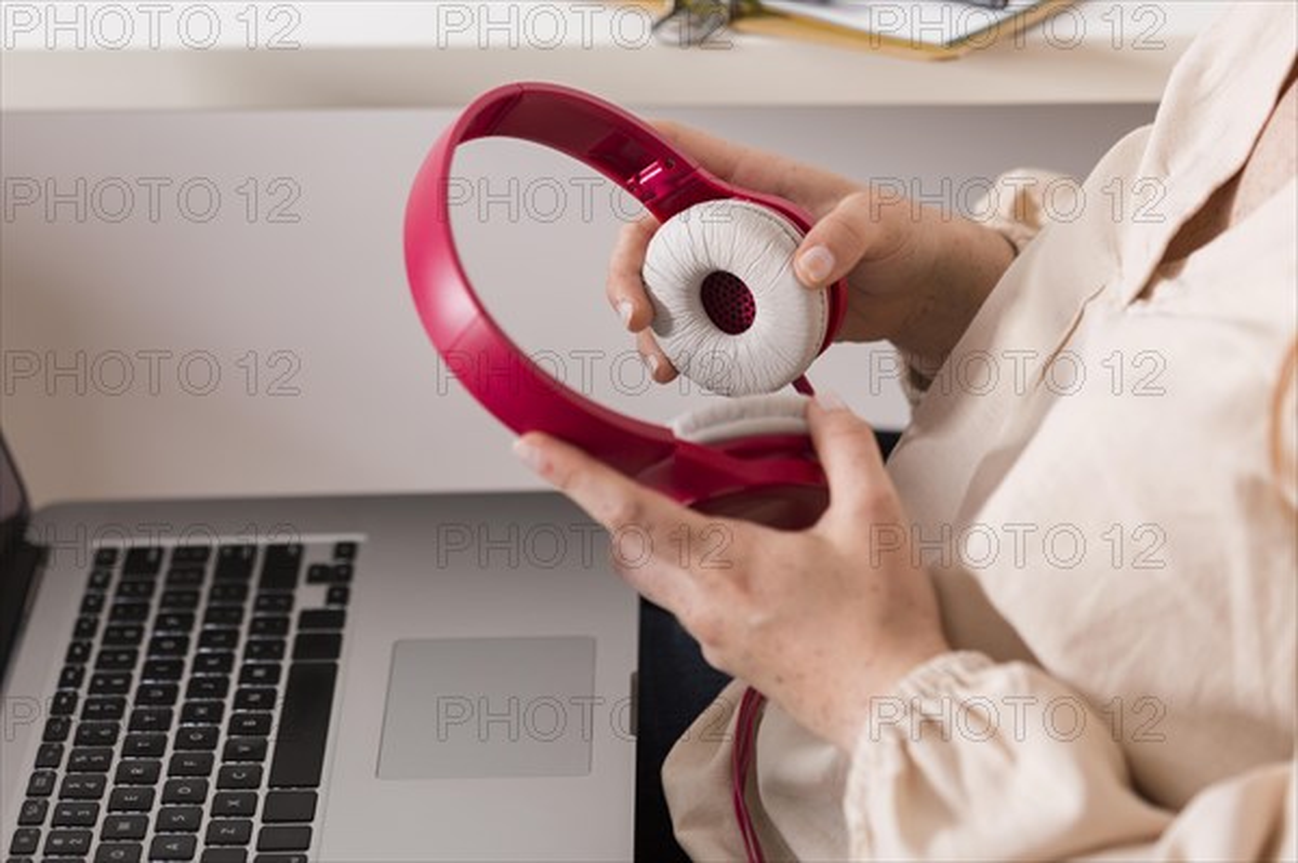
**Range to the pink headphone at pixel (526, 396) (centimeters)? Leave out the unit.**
84.3

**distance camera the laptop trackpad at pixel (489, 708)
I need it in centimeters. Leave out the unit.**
109.8

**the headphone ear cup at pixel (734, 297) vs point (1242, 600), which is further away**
headphone ear cup at pixel (734, 297)

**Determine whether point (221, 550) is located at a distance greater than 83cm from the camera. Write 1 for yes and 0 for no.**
1

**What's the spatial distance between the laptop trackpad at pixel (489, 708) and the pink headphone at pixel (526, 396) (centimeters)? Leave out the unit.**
28.7

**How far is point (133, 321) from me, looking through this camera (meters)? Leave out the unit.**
1.277

